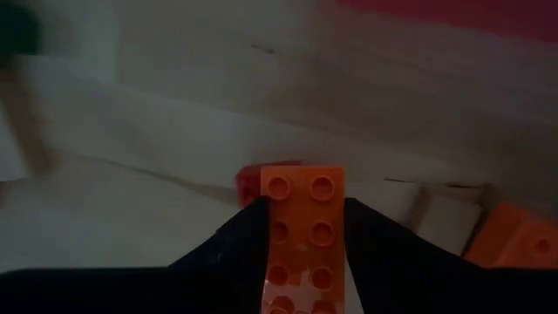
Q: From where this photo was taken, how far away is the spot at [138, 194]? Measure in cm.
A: Approximately 17.8 cm
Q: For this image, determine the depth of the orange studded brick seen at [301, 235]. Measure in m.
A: Approximately 0.099 m
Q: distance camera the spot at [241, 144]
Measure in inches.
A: Approximately 6.3 in
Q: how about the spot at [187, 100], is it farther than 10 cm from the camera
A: Yes
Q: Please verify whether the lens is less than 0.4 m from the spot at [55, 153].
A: Yes
